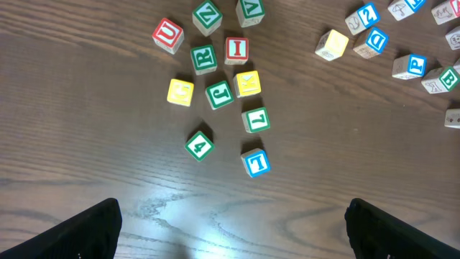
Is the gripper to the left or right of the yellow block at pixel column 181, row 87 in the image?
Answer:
right
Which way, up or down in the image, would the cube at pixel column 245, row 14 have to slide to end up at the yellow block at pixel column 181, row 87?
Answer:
down
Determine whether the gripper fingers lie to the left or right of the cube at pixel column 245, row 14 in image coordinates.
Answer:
left
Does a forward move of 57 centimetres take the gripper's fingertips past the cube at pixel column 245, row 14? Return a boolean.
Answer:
True
